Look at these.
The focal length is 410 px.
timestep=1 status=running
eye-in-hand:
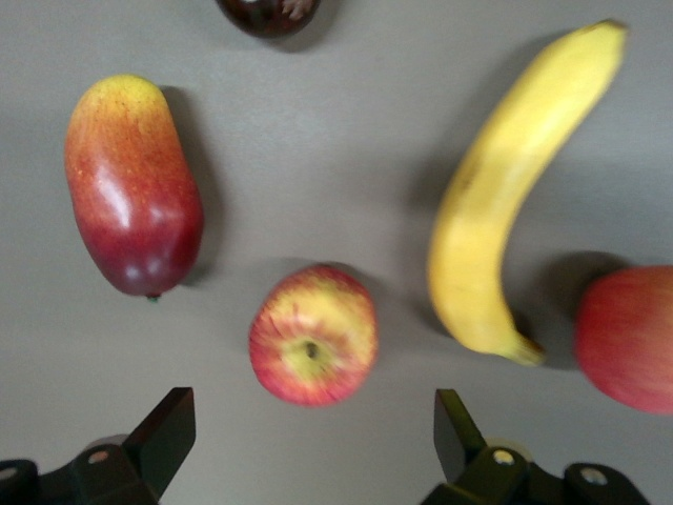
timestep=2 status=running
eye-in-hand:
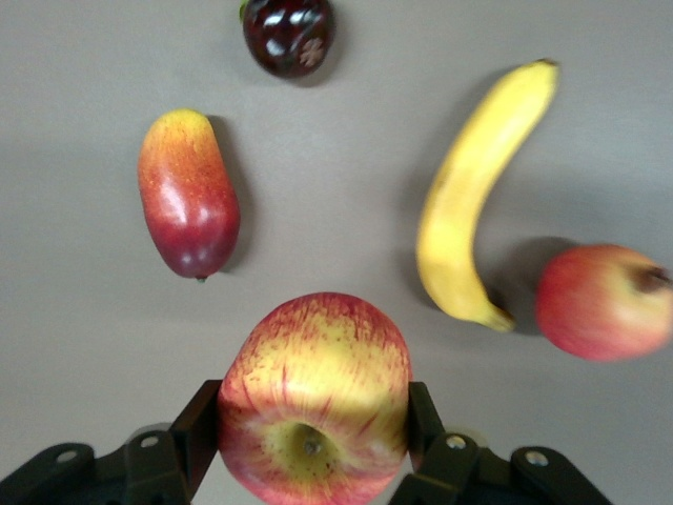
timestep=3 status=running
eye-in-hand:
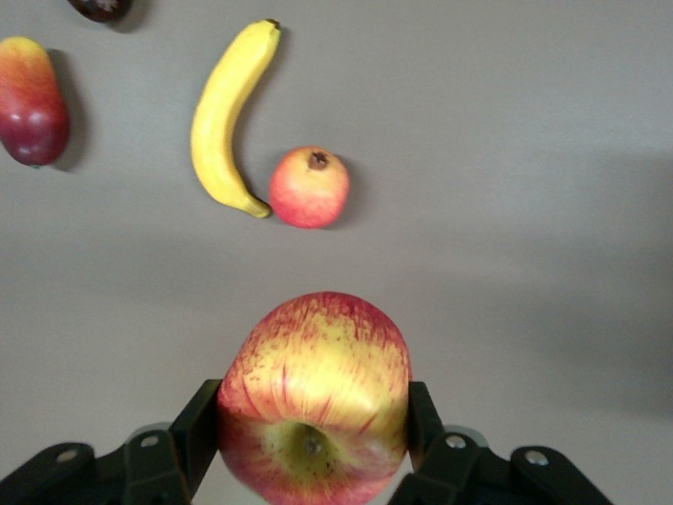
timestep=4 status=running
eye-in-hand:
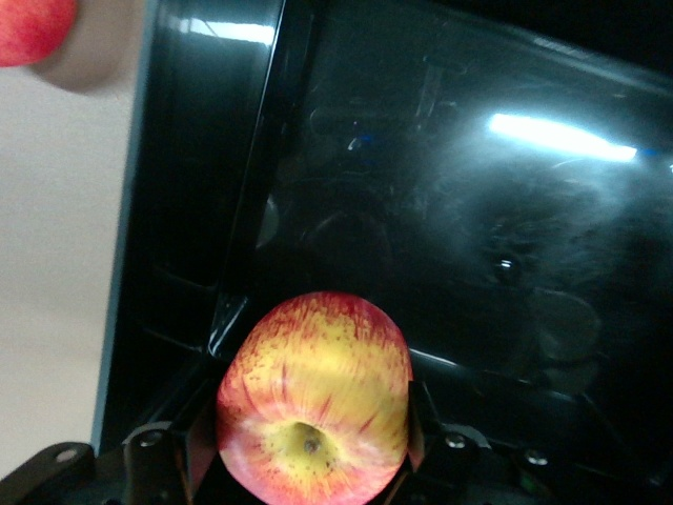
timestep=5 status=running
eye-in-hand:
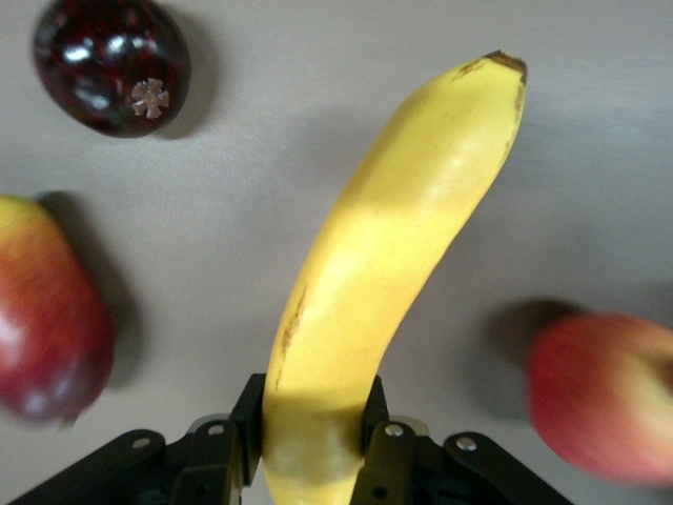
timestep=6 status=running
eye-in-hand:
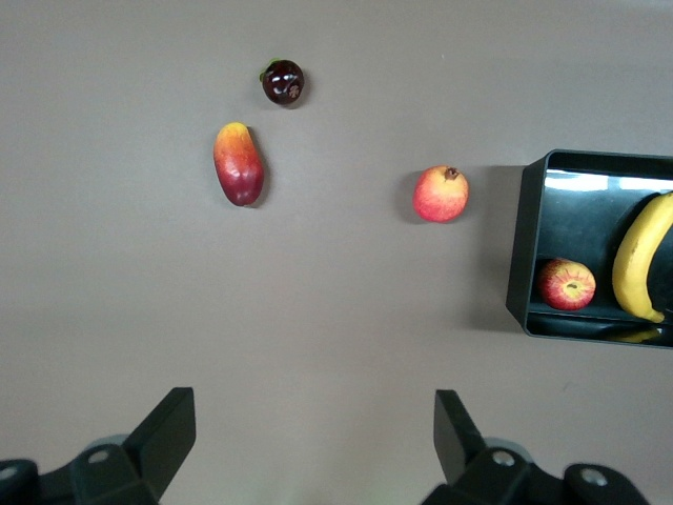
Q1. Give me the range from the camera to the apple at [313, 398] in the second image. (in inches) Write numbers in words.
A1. five inches

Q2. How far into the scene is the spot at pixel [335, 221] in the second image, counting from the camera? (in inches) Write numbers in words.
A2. thirteen inches

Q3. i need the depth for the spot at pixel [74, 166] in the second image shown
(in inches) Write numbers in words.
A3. thirteen inches

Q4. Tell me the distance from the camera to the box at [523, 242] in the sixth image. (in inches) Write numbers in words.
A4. twenty-two inches

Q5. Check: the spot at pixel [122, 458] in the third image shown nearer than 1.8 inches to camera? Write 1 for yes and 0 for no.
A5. 0

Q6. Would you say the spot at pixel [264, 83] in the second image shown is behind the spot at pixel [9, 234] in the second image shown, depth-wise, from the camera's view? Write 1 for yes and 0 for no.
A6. 0

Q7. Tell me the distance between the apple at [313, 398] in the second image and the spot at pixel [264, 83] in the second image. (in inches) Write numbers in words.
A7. ten inches

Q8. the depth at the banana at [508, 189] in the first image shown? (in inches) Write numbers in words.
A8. eight inches

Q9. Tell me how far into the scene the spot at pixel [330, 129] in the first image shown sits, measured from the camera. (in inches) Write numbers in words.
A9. nine inches

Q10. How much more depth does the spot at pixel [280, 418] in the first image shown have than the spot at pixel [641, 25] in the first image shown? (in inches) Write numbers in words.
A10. three inches

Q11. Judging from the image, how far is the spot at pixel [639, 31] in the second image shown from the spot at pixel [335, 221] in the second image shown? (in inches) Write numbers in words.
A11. ten inches

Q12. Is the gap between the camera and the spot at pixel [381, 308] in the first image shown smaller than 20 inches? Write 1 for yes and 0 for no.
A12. 1

